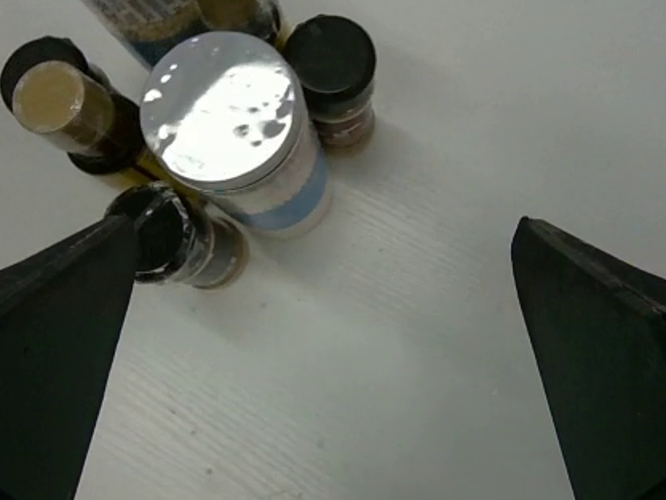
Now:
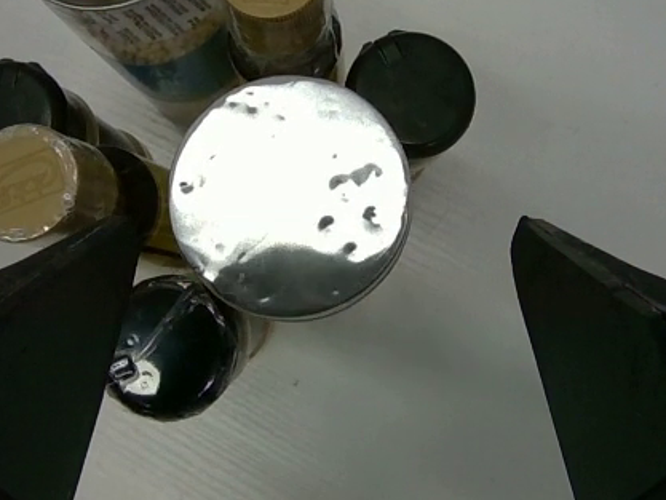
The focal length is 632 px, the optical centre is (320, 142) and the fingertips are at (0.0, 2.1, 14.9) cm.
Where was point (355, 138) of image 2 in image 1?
[262, 72]
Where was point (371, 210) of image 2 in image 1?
[274, 122]
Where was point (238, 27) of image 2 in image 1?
[199, 6]
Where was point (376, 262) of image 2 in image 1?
[272, 153]
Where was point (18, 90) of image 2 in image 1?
[54, 54]
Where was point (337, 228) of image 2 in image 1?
[251, 132]
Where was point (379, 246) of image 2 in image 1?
[275, 143]
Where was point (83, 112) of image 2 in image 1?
[102, 79]
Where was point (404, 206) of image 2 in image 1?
[299, 123]
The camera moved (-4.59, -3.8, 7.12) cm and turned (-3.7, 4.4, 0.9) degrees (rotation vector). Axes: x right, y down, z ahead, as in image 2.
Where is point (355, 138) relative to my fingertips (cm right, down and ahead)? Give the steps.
Match in image 1: (262, 72)
Lens distortion: small
Corrected for the turn = (262, 72) rotated by (3.7, -4.4, -0.9) degrees = (210, 31)
Shift in x = 210 − 355 = -145 px
Pixels from centre = 210 − 320 = -110 px
Depth = (focal length × move right − pixels from centre × move ahead) ÷ shift = (632 × (-4.59) − (-110) × 7.12) ÷ (-145) = (-2900.88 − (-783.2)) ÷ (-145) = -2117.68 ÷ (-145) = 14.6 cm
Right of the camera = (x − centre x) × depth ÷ focal length = (355 − 320) × 14.6 ÷ 632 = 0.8 cm
Down from the camera = (y − centre y) × depth ÷ focal length = (138 − 142) × 14.6 ÷ 632 = -0.1 cm
Offset = (right, down, depth) − fingertips = (0.8, -0.1, 14.6) − (0.0, 2.1, 14.9) = (0.8, -2.2, -0.3) cm
Would closing now pinch that exact spot? maybe
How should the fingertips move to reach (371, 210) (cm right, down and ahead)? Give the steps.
Match in image 1: (274, 122)
Lens distortion: small
Corrected for the turn = (274, 122) rotated by (3.7, -4.4, -0.9) degrees = (224, 82)
Shift in x = 224 − 371 = -147 px
Pixels from centre = 224 − 320 = -96 px
Depth = (focal length × move right − pixels from centre × move ahead) ÷ shift = (632 × (-4.59) − (-96) × 7.12) ÷ (-147) = (-2900.88 − (-683.52)) ÷ (-147) = -2217.36 ÷ (-147) = 15.1 cm
Right of the camera = (x − centre x) × depth ÷ focal length = (371 − 320) × 15.1 ÷ 632 = 1.2 cm
Down from the camera = (y − centre y) × depth ÷ focal length = (210 − 142) × 15.1 ÷ 632 = 1.6 cm
Offset = (right, down, depth) − fingertips = (1.2, 1.6, 15.1) − (0.0, 2.1, 14.9) = (1.2, -0.5, 0.2) cm
Would closing now pinch that exact spot? yes
